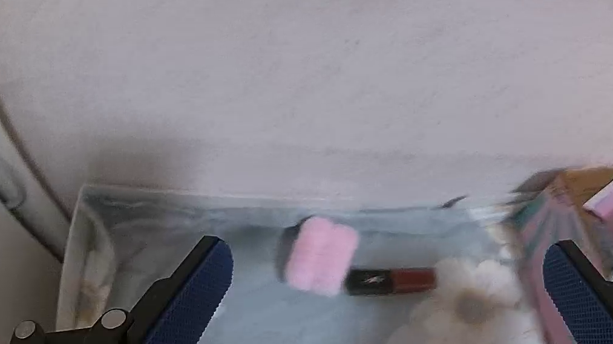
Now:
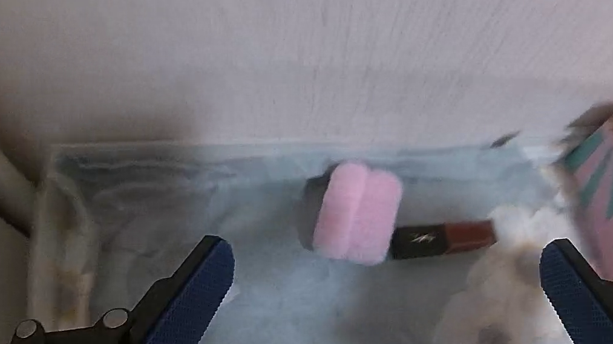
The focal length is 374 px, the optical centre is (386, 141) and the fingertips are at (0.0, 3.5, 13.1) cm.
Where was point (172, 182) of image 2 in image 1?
[176, 222]
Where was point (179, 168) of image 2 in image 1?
[183, 212]
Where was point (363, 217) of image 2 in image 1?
[325, 259]
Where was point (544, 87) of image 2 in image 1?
[482, 162]
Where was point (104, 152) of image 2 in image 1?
[125, 193]
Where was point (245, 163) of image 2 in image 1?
[235, 212]
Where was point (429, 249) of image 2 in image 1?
[378, 289]
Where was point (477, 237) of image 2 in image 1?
[420, 282]
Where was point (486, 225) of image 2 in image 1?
[429, 273]
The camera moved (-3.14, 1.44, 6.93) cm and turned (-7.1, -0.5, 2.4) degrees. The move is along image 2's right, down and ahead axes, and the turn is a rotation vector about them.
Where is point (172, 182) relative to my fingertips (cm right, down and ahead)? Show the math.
In image 1: (176, 222)
Lens distortion: too large to triangulate
Depth ≈ 24.0 cm
Right of the camera ≈ -15.7 cm
Down from the camera ≈ 3.0 cm
Offset = (right, down, depth) - fingertips = (-15.7, 3.0, 24.0) - (0.0, 3.5, 13.1) = (-15.7, -0.5, 10.9) cm
Between the fingers? no
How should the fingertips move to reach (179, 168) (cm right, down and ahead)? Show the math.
In image 1: (183, 212)
Lens distortion: too large to triangulate
Depth ≈ 23.8 cm
Right of the camera ≈ -14.9 cm
Down from the camera ≈ 2.0 cm
Offset = (right, down, depth) - fingertips = (-14.9, 2.0, 23.8) - (0.0, 3.5, 13.1) = (-14.9, -1.5, 10.7) cm
Between the fingers? no
